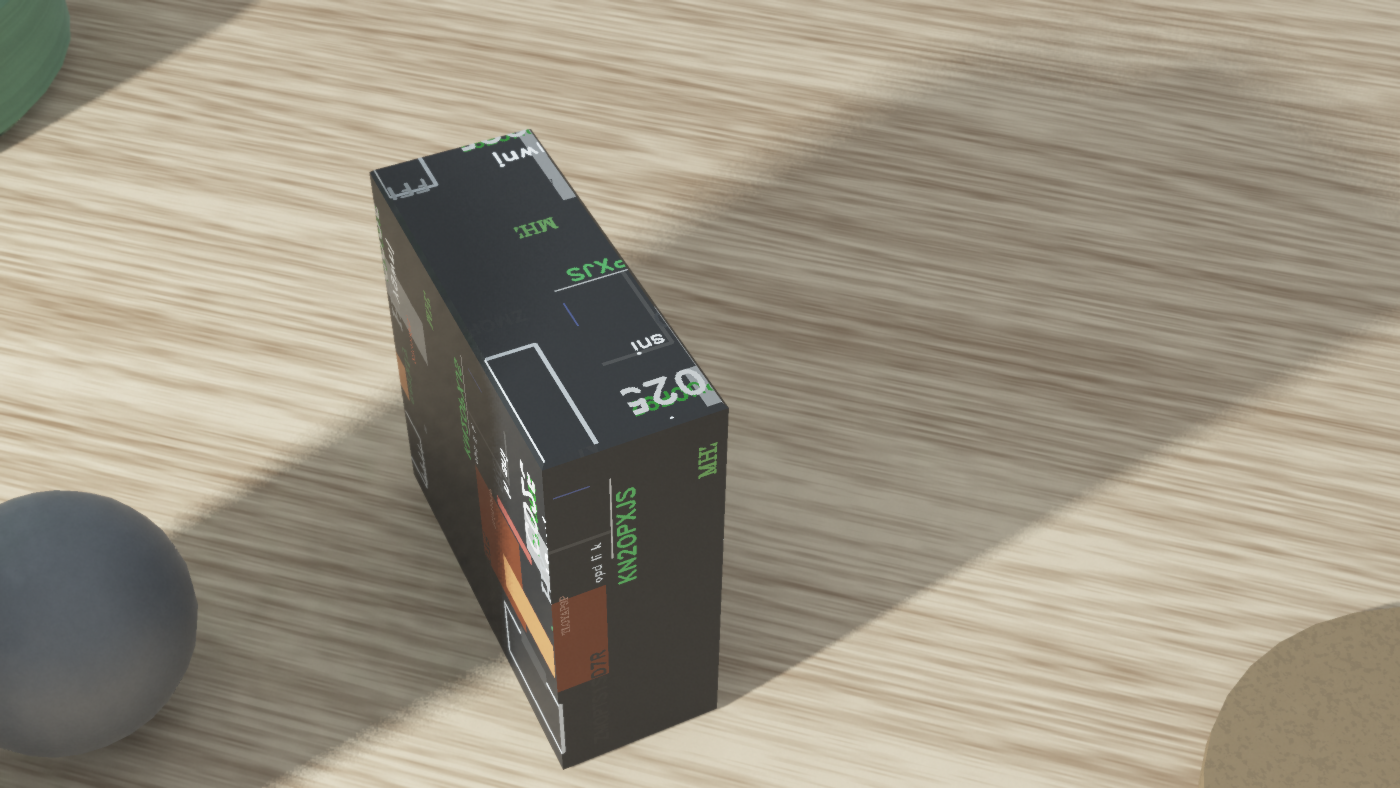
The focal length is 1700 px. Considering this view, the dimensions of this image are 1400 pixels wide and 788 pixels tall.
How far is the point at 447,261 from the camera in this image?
261 mm

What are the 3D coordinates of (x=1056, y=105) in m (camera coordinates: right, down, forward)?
(0.089, -0.072, 0.423)

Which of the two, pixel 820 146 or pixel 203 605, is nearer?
pixel 203 605

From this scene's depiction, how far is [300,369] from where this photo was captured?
1.150ft

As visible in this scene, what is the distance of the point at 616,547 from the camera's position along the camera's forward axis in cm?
25.0

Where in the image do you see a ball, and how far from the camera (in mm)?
(87, 622), 258 mm

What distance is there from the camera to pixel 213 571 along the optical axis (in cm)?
31.2

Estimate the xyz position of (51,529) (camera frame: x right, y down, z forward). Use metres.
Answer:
(-0.100, 0.021, 0.263)

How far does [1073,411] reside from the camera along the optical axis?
0.345 m

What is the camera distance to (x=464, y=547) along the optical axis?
0.303m

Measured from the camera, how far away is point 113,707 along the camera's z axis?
10.38 inches

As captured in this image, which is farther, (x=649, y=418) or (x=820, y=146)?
(x=820, y=146)

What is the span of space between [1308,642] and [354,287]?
8.12 inches

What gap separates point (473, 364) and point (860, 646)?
0.094 metres

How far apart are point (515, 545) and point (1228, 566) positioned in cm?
13.8

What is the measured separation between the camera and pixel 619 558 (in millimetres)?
252

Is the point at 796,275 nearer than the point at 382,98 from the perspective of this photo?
Yes

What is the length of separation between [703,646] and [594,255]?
66 millimetres
